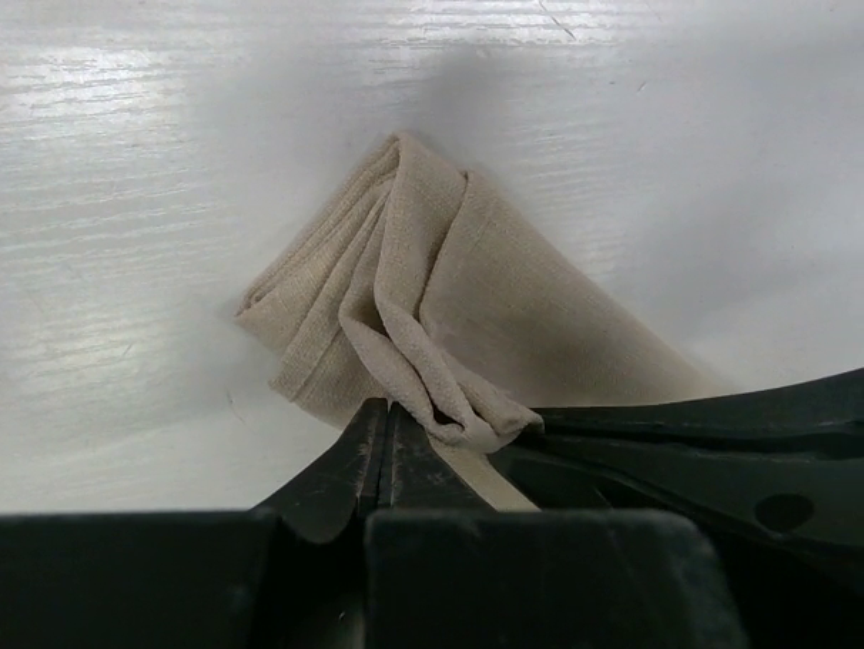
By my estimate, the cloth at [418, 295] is 16.1 cm from the camera.
